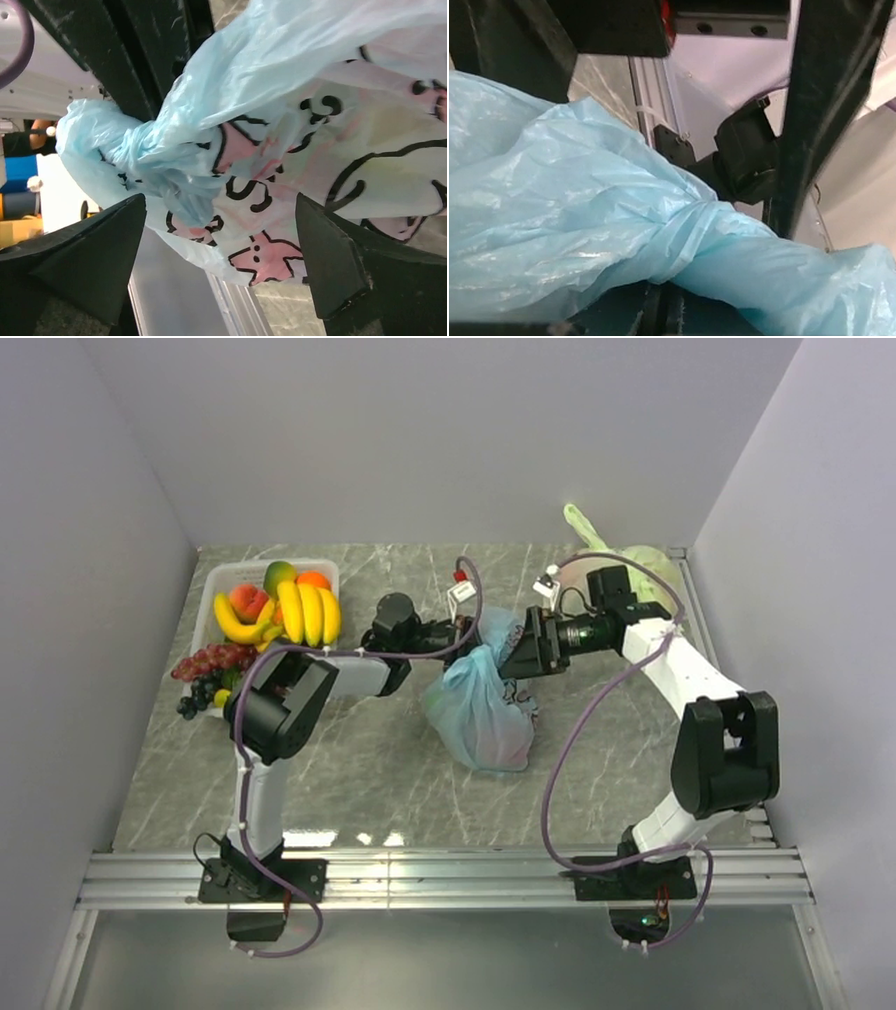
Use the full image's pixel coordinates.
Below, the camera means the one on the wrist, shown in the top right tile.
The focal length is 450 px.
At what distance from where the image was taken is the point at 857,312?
0.08 m

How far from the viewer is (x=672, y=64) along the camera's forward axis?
28.59 inches

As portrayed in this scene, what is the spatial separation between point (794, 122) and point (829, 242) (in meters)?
0.88

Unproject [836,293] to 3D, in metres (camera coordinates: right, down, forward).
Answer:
(0.031, 0.024, 0.083)

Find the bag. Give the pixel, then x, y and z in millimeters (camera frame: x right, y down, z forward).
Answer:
(705,233), at (7, 14, 96)

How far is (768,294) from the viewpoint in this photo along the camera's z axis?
0.08m

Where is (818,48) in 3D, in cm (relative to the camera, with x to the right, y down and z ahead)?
(3.3, -2.7, 10.2)

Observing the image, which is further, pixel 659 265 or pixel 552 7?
pixel 552 7

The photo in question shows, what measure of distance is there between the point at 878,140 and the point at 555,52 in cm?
119.1

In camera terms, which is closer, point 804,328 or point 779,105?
point 804,328

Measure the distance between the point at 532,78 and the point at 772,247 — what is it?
0.339 feet

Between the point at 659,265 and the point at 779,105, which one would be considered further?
the point at 779,105

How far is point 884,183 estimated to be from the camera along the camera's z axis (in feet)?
4.47

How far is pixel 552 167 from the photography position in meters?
0.10

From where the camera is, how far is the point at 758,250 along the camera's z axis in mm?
90

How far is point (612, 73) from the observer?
56.3 cm

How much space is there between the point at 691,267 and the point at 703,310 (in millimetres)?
13

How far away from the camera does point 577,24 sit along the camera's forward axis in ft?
0.56
